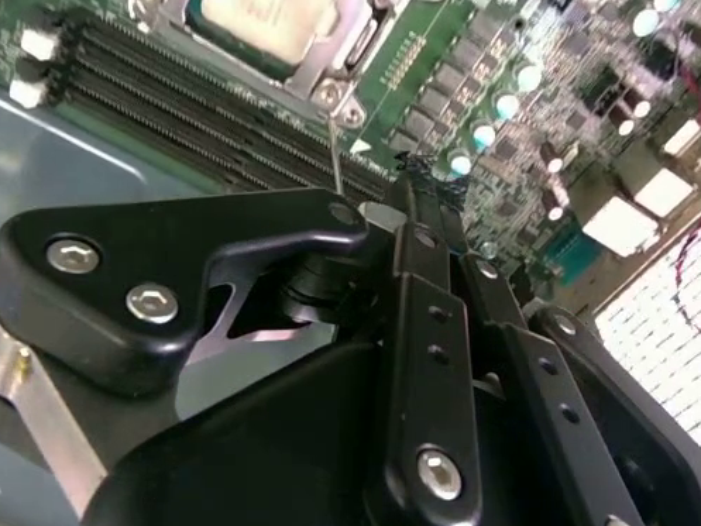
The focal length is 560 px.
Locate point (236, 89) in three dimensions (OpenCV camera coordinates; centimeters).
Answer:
(-4.3, -6.6, 21.1)

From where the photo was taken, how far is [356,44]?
19.2 cm

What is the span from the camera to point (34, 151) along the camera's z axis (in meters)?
0.208

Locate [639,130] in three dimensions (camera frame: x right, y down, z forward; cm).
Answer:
(11.0, -5.0, 20.4)

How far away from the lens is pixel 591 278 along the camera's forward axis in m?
0.223

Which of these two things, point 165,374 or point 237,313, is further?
point 237,313

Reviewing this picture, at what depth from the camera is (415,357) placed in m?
0.079

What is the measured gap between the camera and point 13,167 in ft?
0.651

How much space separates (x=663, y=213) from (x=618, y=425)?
126 mm

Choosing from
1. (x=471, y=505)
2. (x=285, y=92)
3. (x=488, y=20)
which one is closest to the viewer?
(x=471, y=505)

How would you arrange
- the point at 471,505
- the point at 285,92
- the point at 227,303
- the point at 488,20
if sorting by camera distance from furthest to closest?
the point at 285,92
the point at 488,20
the point at 227,303
the point at 471,505

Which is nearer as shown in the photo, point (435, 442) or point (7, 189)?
point (435, 442)

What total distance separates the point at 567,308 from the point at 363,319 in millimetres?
149

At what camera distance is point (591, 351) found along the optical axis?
110 mm

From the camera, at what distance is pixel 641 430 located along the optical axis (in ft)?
0.306

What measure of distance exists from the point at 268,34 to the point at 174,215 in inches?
4.83

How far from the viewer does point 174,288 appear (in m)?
0.077

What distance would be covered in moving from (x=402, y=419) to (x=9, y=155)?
0.630 ft

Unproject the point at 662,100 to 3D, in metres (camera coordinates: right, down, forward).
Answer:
(0.115, -0.060, 0.197)

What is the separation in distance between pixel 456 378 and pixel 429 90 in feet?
0.467

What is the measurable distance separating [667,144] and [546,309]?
114 mm

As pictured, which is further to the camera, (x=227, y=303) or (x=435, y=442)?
(x=227, y=303)

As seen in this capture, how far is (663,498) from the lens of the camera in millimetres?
86
